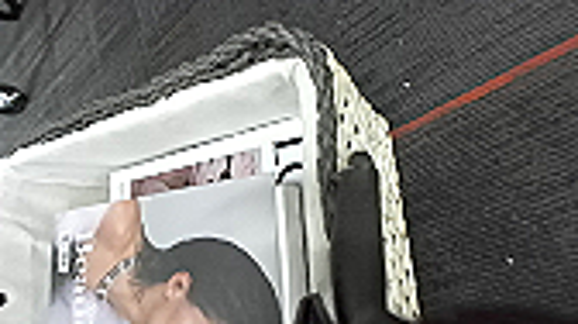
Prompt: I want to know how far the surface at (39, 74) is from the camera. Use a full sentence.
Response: The distance between the lens and the surface at (39, 74) is 0.744 m.

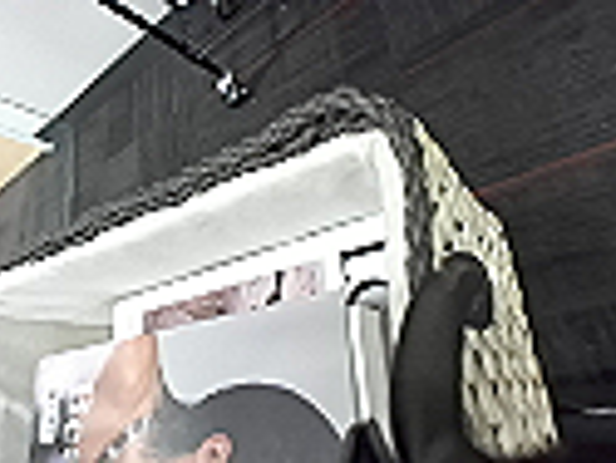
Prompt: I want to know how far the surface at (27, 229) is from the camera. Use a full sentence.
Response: The distance between the lens and the surface at (27, 229) is 2.052 m.

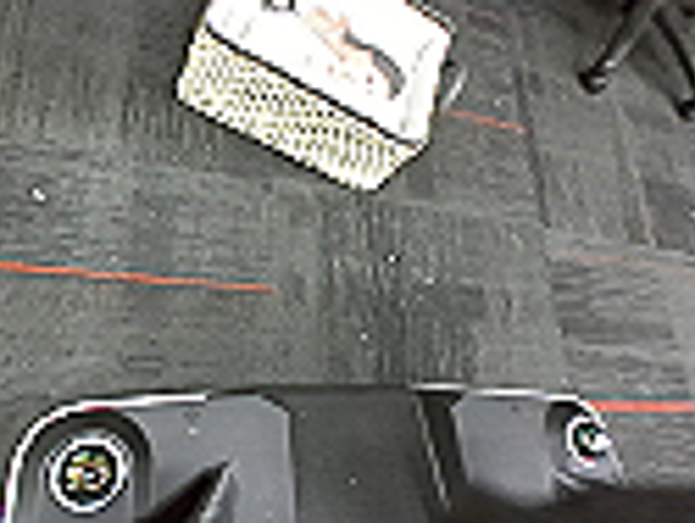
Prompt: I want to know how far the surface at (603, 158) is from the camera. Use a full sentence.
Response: The distance between the lens and the surface at (603, 158) is 1.344 m.

